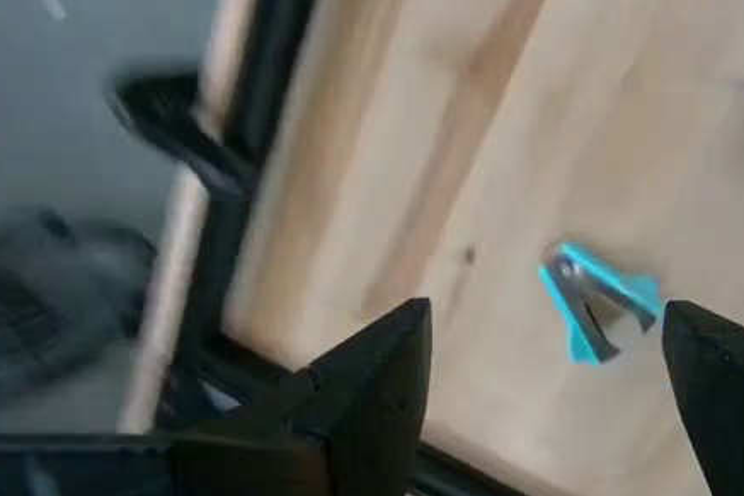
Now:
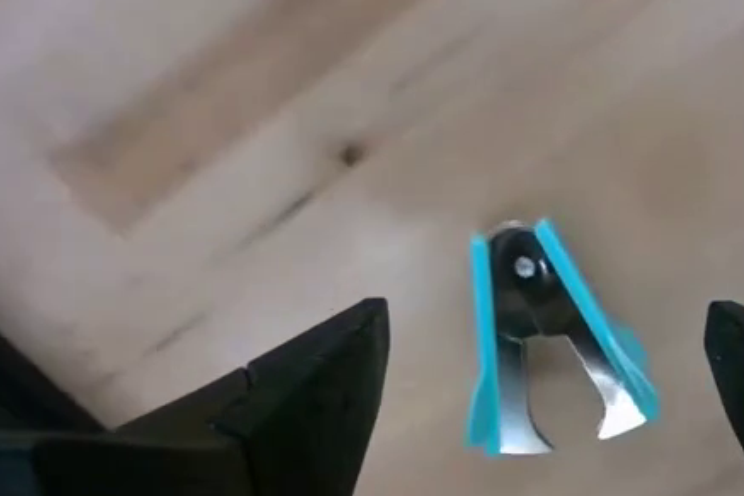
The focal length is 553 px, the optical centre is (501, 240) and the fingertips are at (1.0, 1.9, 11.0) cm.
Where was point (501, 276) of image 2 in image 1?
[558, 279]
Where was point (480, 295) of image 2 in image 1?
[551, 289]
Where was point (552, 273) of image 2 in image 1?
[581, 269]
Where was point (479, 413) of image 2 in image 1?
[574, 347]
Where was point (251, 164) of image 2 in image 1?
[431, 282]
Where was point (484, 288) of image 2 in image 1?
[551, 285]
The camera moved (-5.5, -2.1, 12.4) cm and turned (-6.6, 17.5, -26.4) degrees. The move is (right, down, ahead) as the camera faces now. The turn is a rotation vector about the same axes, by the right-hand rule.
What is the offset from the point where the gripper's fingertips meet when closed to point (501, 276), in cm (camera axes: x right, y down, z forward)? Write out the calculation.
In image 1: (558, 279)
Lens distortion: small
Corrected for the turn = (558, 279) rotated by (6.6, -17.5, 26.4) degrees = (384, 200)
Parallax in x = 384 − 501 = -117 px
Pixels from centre = 384 − 501 = -117 px
Depth = (focal length × move right − pixels from centre × move ahead) / parallax = (553 × (-5.5) − (-117) × 12.4) / (-117) = (-3041.5 − (-1450.8)) / (-117) = -1590.7 / (-117) = 13.6 cm
Right of the camera = (x − centre x) × depth / focal length = (501 − 501) × 13.6 / 553 = 0.0 cm
Down from the camera = (y − centre y) × depth / focal length = (276 − 240) × 13.6 / 553 = 0.9 cm
From the fingertips = (right, down, depth) − fingertips = (0.0, 0.9, 13.6) − (1.0, 1.9, 11.0) = (-1.0, -1.0, 2.6) cm
Would closing now pinch that exact spot? no
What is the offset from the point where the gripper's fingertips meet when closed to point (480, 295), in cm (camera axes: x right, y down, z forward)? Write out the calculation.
In image 1: (551, 289)
Lens distortion: small
Corrected for the turn = (551, 289) rotated by (6.6, -17.5, 26.4) degrees = (373, 206)
Parallax in x = 373 − 480 = -107 px
Pixels from centre = 373 − 501 = -128 px
Depth = (focal length × move right − pixels from centre × move ahead) / parallax = (553 × (-5.5) − (-128) × 12.4) / (-107) = (-3041.5 − (-1587.2)) / (-107) = -1454.3 / (-107) = 13.6 cm
Right of the camera = (x − centre x) × depth / focal length = (480 − 501) × 13.6 / 553 = -0.5 cm
Down from the camera = (y − centre y) × depth / focal length = (295 − 240) × 13.6 / 553 = 1.4 cm
From the fingertips = (right, down, depth) − fingertips = (-0.5, 1.4, 13.6) − (1.0, 1.9, 11.0) = (-1.5, -0.5, 2.6) cm
Would closing now pinch that exact spot? no
